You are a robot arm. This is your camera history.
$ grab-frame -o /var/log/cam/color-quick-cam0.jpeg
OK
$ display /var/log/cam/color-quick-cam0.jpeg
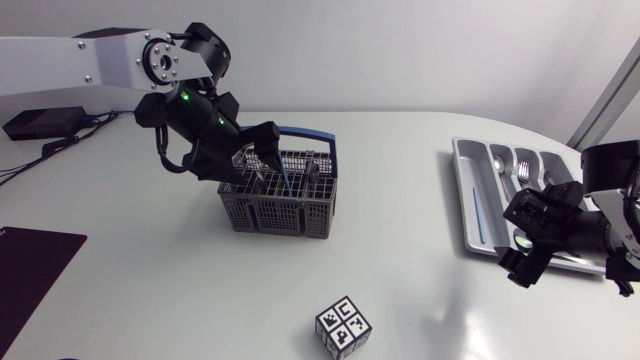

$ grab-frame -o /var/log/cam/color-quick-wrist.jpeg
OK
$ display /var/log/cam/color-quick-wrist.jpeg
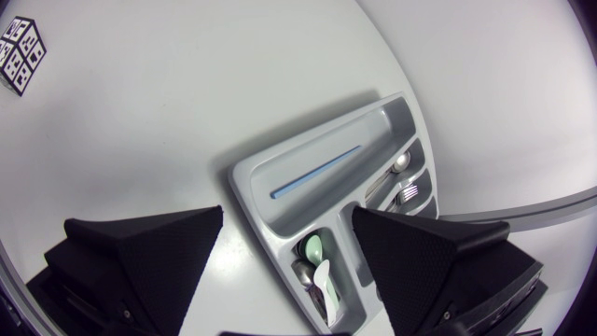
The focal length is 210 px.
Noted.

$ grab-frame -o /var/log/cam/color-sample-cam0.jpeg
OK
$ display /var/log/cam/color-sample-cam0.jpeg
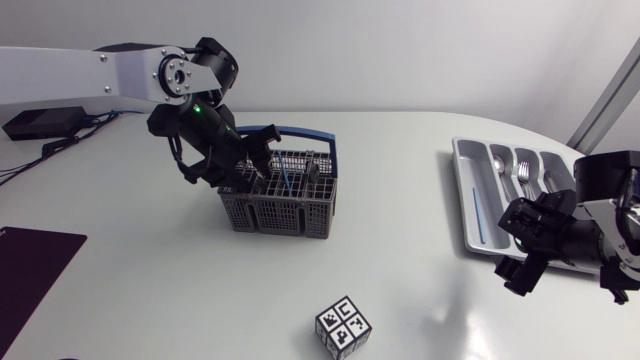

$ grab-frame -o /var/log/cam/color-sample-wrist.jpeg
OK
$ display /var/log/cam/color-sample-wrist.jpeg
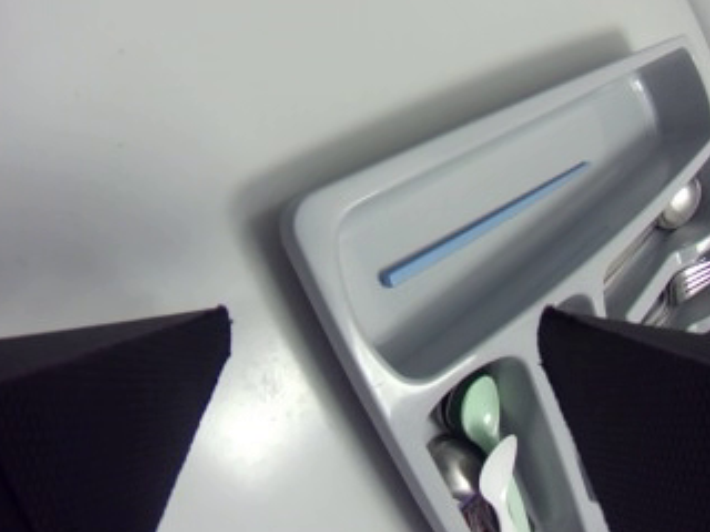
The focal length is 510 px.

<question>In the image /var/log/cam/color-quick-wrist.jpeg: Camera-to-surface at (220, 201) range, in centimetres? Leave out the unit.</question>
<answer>19.3</answer>
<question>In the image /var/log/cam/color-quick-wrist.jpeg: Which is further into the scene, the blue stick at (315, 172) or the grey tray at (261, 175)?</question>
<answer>blue stick</answer>
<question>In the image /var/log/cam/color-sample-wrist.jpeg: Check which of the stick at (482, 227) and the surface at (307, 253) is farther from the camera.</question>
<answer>stick at (482, 227)</answer>
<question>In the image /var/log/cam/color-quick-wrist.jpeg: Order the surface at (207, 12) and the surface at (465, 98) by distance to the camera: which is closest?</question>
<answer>surface at (207, 12)</answer>
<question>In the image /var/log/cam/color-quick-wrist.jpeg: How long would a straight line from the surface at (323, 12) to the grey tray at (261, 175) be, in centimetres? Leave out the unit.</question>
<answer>36.0</answer>
